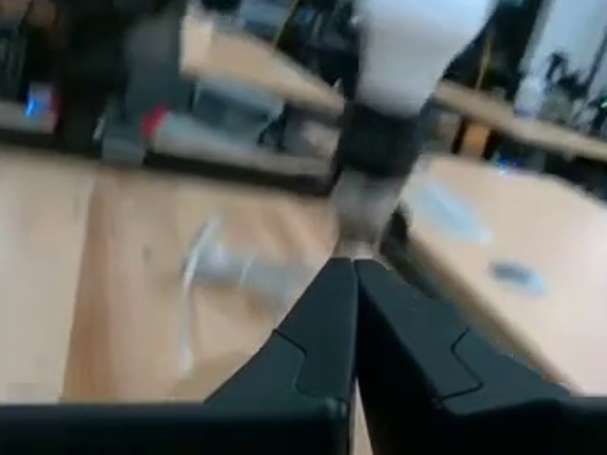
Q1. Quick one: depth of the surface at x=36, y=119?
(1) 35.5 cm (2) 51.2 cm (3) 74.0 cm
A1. 3

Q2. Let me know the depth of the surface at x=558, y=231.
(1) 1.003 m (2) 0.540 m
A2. 1

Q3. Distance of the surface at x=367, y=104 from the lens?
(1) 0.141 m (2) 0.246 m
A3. 2

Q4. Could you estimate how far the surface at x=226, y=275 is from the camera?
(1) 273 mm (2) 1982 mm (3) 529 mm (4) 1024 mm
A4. 3

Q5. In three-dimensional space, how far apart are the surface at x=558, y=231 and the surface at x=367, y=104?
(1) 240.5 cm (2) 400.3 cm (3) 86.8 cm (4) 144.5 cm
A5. 3

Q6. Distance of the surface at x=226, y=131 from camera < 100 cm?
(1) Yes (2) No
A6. 2

